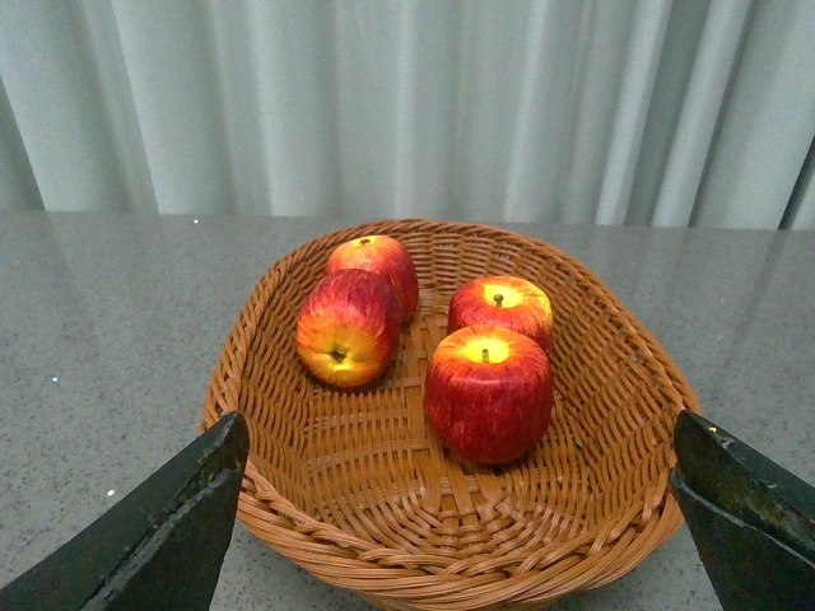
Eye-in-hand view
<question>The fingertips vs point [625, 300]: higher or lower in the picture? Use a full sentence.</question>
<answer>In the picture, the fingertips appear lower than point [625, 300].</answer>
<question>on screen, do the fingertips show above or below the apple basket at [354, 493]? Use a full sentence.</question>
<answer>In the picture, the fingertips are above the apple basket at [354, 493].</answer>
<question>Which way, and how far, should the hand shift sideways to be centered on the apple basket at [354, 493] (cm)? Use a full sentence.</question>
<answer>The lateral shift required before the jaws line up with the apple basket is 3.5 cm to the left.</answer>
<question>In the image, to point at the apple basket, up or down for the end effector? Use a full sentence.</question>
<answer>Seen from the hand camera, aiming at the apple basket calls for a shift down.</answer>
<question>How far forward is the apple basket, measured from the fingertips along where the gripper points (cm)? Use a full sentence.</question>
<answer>Only counting the approach direction, the apple basket is forward of the fingertip plane by 9.8 cm.</answer>
